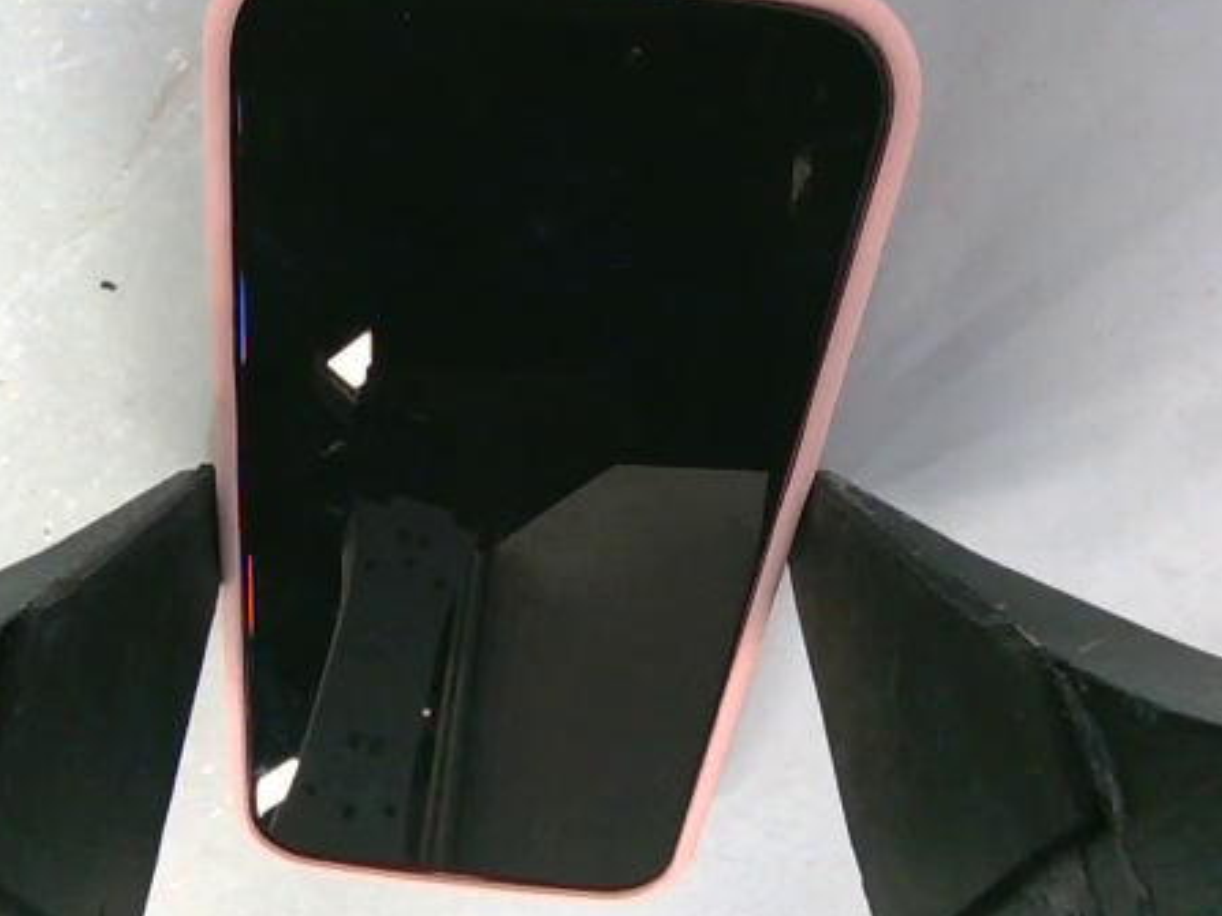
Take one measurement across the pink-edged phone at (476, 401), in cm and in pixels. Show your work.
Actual size: about 7.6 cm
Endpoints: (214, 369), (822, 444)
Size in pixels = sqrt((822 - 214)^2 + (444 - 369)^2) = 613 px
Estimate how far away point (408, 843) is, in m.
0.173
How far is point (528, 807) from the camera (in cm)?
16.8
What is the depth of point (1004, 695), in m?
0.082
